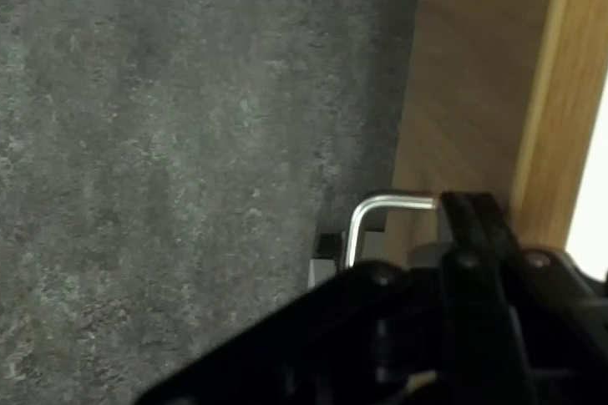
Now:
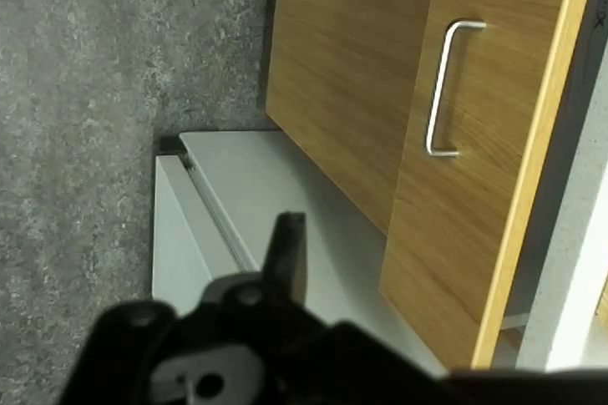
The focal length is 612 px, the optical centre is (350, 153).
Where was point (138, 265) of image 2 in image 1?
hidden
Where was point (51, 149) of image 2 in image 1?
[214, 236]
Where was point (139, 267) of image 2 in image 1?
hidden
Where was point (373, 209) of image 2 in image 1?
hidden
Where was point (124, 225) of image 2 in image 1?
hidden
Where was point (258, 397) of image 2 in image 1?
on the gripper
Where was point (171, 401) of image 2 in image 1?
on the gripper
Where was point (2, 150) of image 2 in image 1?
[168, 233]
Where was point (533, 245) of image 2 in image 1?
out of view
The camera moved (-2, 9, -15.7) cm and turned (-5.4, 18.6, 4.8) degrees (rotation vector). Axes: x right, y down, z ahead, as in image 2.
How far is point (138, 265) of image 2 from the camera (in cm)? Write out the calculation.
In image 1: hidden, so can't triangulate
Estimated depth ~ 126.4 cm
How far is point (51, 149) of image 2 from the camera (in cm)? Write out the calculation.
In image 1: (214, 236)
Lens distortion: small
Without the rotation = (214, 236) rotated by (5.4, -18.6, -4.8) degrees = (-10, 206)
Parallax in x = -10 - 51 = -61 px
Pixels from centre = -10 - 350 = -360 px
Depth = (focal length * move right - pixels from centre * move ahead) / parallax = (612 * (-2) - (-360) * (-15.7)) / (-61) = (-1224 - 5652) / (-61) = -6876 / (-61) = 112.7 cm
